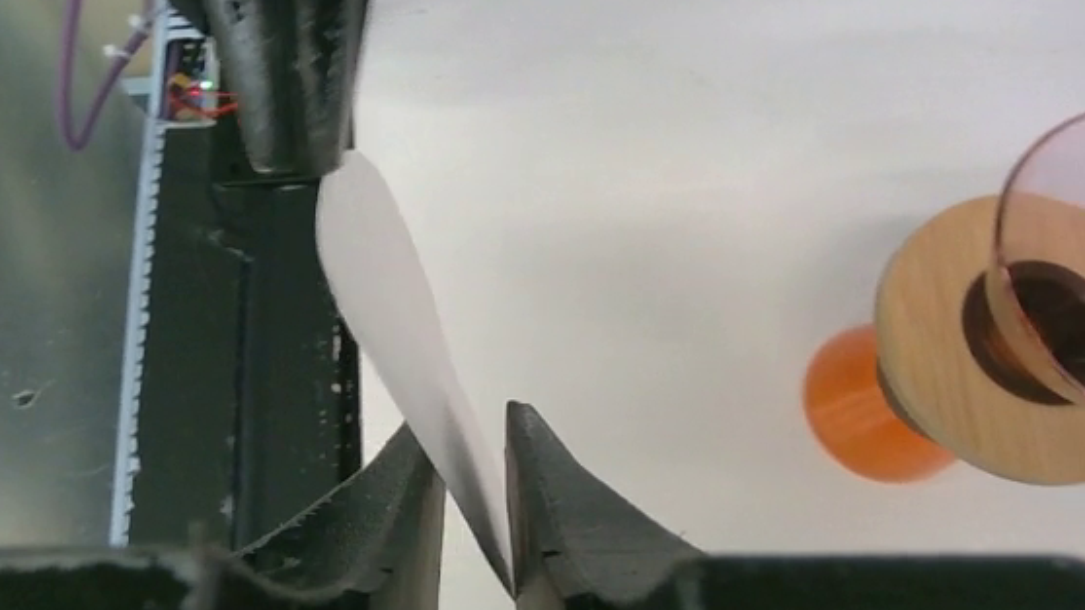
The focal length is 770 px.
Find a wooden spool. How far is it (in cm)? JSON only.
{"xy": [1023, 441], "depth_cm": 28.7}
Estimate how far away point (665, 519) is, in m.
0.416
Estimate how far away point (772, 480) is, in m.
0.420
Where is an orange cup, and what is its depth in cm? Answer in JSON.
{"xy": [854, 421], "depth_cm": 39.6}
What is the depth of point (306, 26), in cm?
8.7
